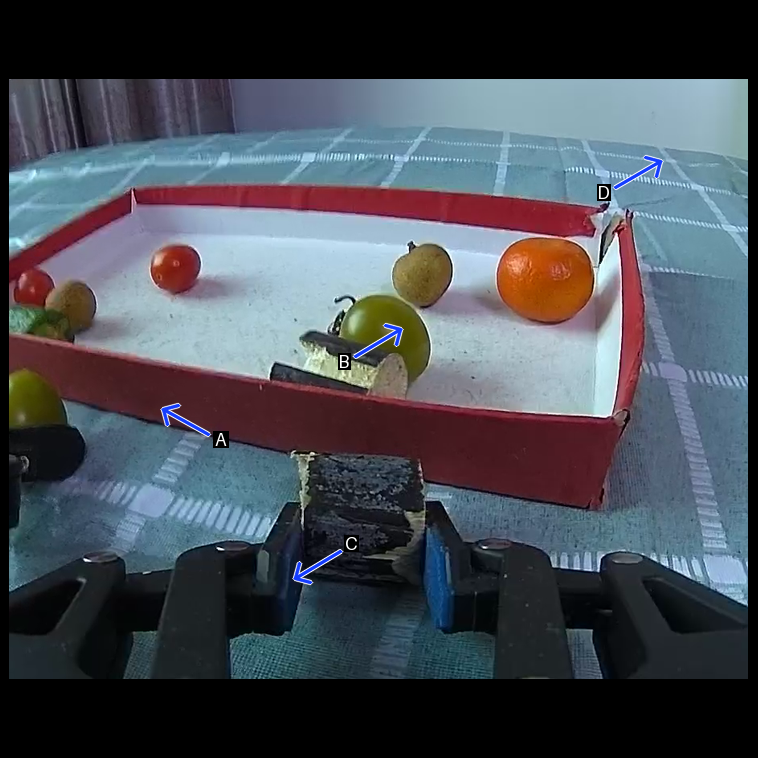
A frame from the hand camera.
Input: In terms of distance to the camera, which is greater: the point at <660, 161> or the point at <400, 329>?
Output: point at <660, 161>
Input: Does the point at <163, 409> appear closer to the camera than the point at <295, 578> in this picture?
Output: no
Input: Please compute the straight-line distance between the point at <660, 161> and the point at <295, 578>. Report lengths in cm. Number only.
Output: 59.7
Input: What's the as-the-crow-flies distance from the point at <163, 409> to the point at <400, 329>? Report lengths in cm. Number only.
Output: 9.2
